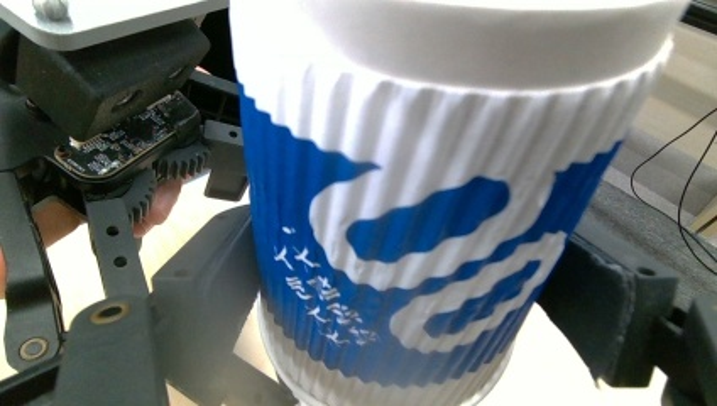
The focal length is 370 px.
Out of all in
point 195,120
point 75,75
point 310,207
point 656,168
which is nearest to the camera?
point 310,207

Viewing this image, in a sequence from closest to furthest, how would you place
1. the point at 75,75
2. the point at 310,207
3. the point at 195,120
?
the point at 310,207 → the point at 75,75 → the point at 195,120

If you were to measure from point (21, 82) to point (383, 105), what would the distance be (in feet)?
0.350

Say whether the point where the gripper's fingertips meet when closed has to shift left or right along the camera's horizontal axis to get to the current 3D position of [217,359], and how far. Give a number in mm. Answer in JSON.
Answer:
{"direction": "left", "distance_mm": 35}

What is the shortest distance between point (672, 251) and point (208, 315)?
164.0 centimetres

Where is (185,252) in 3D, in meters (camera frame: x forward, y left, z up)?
(0.071, 0.034, -0.010)

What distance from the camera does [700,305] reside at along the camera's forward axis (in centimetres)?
6.0

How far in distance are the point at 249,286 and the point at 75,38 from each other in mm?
66

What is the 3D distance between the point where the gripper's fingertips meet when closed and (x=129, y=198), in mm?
85

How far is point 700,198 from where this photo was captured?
1293mm

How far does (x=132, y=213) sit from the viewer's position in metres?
0.122

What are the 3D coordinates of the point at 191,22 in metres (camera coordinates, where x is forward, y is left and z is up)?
(0.111, 0.051, 0.055)

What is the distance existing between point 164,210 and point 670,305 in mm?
159

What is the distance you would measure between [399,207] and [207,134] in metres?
0.118

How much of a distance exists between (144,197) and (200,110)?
4.8 centimetres

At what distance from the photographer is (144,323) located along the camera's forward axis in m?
0.057

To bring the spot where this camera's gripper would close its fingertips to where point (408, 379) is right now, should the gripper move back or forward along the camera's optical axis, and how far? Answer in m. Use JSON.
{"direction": "back", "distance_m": 0.042}

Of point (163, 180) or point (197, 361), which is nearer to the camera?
point (197, 361)

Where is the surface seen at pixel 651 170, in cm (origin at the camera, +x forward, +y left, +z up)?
(135.9, -109.7, 12.0)

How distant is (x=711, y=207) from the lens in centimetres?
126.2

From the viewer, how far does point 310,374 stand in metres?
0.076

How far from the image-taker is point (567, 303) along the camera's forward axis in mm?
79

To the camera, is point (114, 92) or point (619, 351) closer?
point (619, 351)

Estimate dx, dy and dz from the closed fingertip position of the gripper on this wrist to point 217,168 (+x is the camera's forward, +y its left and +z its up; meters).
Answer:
(0.042, 0.068, 0.021)

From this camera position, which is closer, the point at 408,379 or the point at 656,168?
the point at 408,379

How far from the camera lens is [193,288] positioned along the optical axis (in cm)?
6.4

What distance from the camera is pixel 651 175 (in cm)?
136.7
